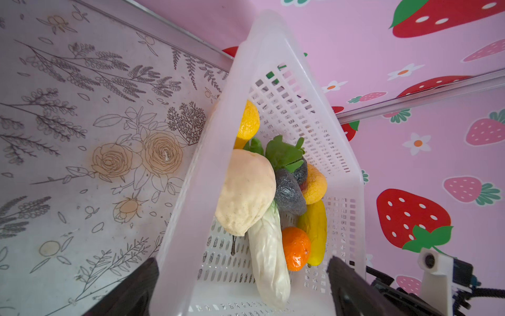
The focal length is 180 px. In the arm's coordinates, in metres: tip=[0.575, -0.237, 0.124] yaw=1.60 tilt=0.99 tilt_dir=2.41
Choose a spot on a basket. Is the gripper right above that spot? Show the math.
Basket: pixel (206, 280)
Where the gripper would land: (160, 240)
Gap right in the image ~ 0.041 m
Gap up in the image ~ -0.039 m
Image right, in the arm's axes = (cos(yaw), sin(yaw)) = (cos(1.60), sin(1.60)) = (-0.029, 1.000)
Image up, in the arm's axes = (-sin(yaw), cos(yaw)) = (-1.000, -0.029)
Move = gap right * image right + gap up * image up = 0.041 * (-0.029, 1.000) + (-0.039) * (-1.000, -0.029) = (0.038, 0.042) m
Goal = tip + move = (0.575, -0.237) + (0.038, 0.042) = (0.613, -0.195) m
Length of the move = sqrt(0.038**2 + 0.042**2) = 0.057 m
Lined up (within 0.02 m)? 0.057 >= 0.02, so no
